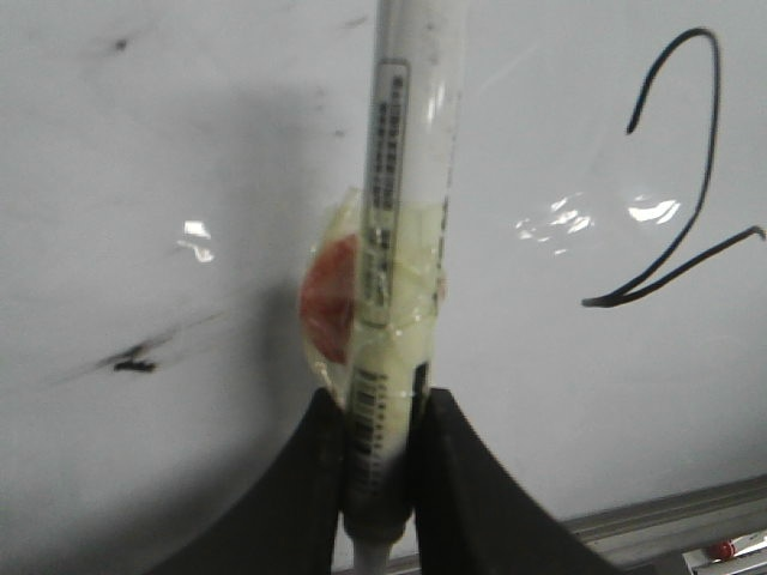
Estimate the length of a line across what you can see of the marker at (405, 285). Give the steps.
Actual size: about 1.3 cm
Edge pixels: (355, 281), (440, 288)
Size in pixels = sqrt((440 - 355)^2 + (288 - 281)^2) = 85 px
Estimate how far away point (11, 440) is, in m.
0.118
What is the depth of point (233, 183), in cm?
12.8
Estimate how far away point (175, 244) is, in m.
0.125
